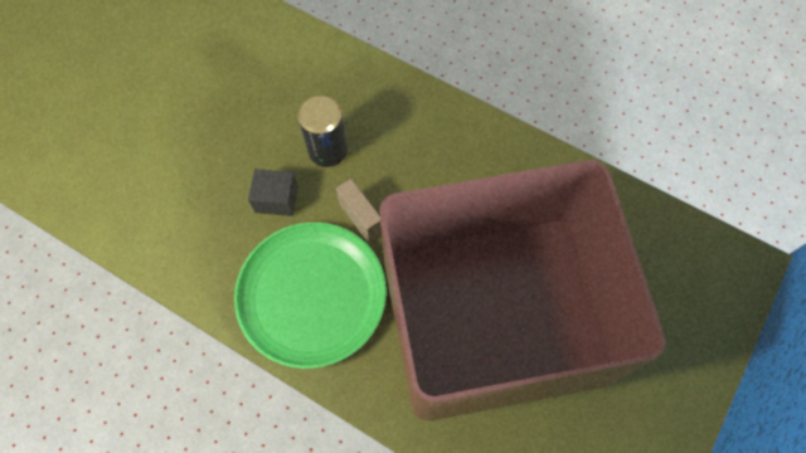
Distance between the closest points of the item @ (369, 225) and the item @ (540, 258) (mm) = 29
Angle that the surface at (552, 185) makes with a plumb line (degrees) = 0
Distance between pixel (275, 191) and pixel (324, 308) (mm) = 196
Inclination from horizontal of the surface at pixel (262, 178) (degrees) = 0
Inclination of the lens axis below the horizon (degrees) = 68
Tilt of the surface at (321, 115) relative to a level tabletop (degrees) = 0
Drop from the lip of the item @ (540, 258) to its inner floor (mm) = 200
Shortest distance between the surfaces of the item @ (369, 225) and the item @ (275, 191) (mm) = 72
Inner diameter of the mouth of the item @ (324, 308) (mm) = 220
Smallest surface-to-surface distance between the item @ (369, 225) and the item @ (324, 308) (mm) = 8
